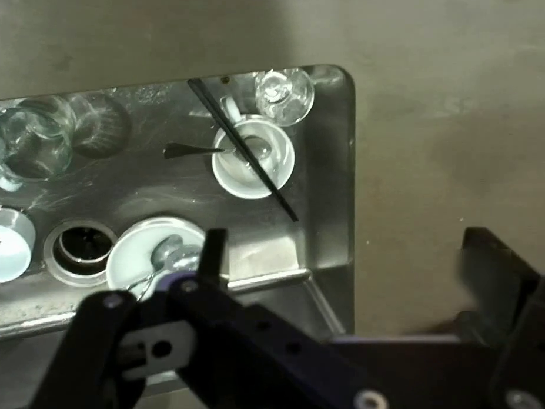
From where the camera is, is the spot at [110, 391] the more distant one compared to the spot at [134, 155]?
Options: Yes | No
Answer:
No
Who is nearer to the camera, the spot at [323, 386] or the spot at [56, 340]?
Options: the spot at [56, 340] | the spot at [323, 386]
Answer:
the spot at [323, 386]
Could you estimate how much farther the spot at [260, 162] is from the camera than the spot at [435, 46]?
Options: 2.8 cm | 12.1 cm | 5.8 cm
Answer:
12.1 cm
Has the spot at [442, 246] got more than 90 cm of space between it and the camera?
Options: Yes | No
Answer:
No
